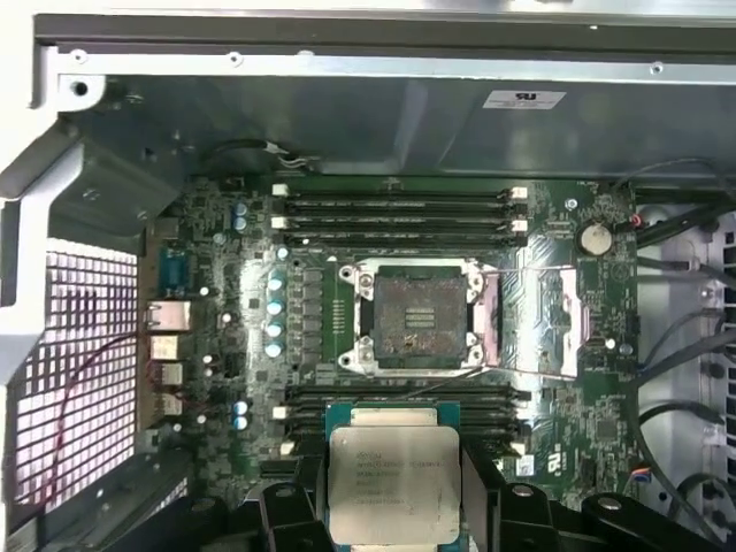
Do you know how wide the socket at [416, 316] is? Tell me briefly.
About 9.0 cm, judging by the image.

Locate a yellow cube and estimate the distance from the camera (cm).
I'd need a view that shows the yellow cube, and this one doesn't.

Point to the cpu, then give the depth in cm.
[393, 484], 14.9 cm

